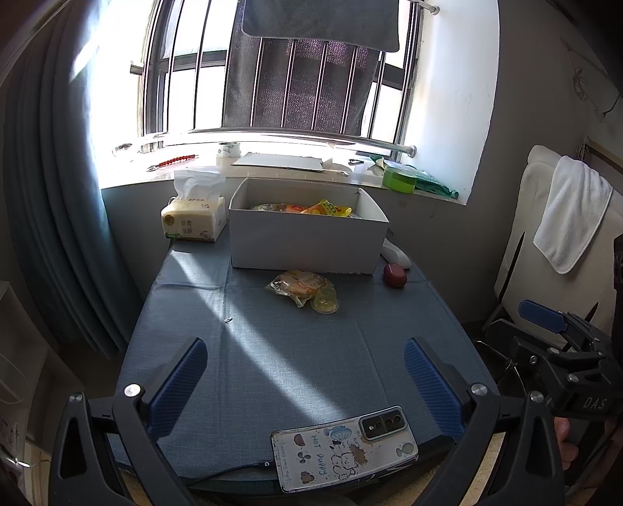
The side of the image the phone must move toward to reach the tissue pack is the left.
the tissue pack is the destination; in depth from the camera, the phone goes farther
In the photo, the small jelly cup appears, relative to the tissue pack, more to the right.
